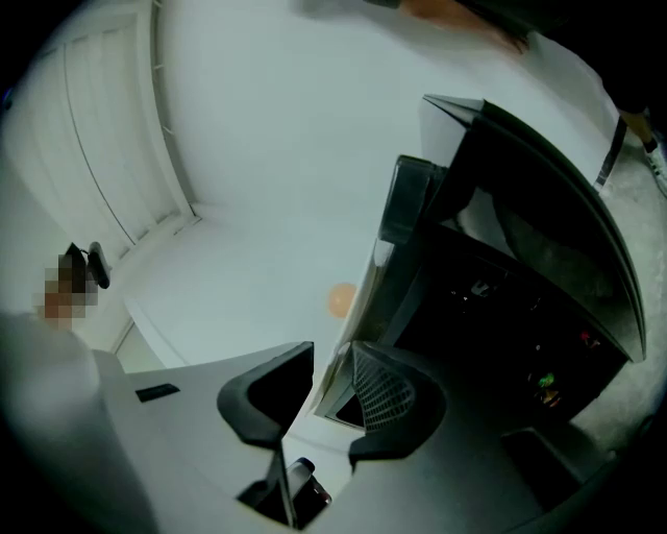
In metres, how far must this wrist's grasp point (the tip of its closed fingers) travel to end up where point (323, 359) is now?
0.643

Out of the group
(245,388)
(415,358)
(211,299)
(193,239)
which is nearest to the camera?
(245,388)

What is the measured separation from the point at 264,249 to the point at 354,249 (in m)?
0.616

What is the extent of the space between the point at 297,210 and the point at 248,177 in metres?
0.384

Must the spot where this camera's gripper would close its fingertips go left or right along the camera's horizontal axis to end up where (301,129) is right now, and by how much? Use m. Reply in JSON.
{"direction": "left", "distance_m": 0.127}

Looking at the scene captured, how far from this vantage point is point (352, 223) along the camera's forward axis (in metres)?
0.796

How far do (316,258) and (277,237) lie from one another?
328 mm

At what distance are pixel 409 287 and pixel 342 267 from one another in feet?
2.859

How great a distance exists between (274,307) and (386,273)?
0.775 meters

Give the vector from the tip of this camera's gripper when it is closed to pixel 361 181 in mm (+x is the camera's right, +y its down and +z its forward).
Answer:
(136, -429, 541)

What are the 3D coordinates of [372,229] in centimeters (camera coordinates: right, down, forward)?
(20.4, -18.1, 76.7)

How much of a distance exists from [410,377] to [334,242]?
2.916 feet

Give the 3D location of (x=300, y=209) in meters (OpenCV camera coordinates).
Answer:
(-0.176, -0.317, 0.838)

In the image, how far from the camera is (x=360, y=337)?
138 millimetres

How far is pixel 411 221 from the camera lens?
6.5cm

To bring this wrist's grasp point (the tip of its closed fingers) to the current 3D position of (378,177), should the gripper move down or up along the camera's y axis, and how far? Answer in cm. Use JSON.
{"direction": "up", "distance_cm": 43.1}

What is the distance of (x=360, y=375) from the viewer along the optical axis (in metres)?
0.094

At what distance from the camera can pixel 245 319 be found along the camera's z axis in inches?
28.26

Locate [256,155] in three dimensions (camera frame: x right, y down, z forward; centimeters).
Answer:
(-41.1, -60.2, 70.8)

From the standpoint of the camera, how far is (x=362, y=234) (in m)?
0.807

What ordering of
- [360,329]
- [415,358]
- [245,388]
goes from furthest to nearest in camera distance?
[360,329], [415,358], [245,388]

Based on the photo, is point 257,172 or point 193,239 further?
point 193,239

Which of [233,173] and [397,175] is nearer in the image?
[397,175]

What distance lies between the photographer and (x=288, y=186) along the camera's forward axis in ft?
2.558

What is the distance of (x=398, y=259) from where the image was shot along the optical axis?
0.104 metres

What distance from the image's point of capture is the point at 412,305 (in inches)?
4.49

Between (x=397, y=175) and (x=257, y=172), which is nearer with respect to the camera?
(x=397, y=175)
